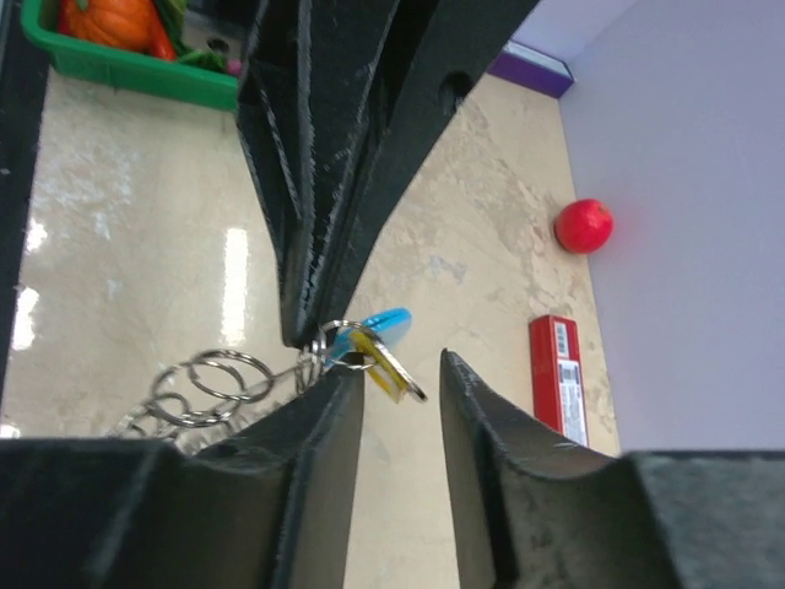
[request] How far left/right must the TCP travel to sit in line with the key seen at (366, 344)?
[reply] 0.4 in left
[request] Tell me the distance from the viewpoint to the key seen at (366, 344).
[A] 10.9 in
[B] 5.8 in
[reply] B
